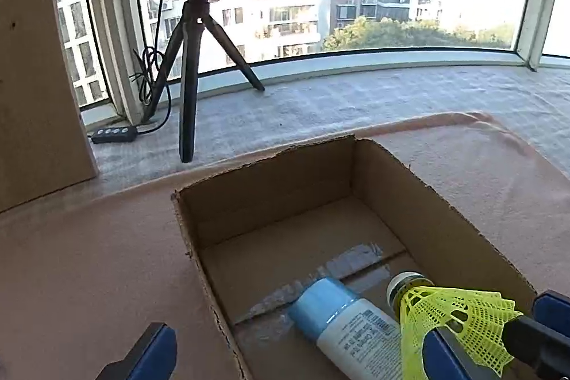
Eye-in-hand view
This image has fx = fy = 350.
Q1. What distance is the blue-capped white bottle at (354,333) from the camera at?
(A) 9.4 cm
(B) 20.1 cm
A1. (B) 20.1 cm

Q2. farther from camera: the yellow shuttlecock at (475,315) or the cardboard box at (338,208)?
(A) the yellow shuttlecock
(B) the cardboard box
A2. (B) the cardboard box

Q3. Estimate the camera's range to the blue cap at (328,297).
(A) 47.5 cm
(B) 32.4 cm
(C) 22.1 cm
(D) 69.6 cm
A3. (C) 22.1 cm

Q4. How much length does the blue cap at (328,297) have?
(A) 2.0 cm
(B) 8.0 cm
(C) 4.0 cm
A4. (C) 4.0 cm

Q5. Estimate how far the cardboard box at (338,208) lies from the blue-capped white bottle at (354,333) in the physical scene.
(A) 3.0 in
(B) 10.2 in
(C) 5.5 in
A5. (C) 5.5 in

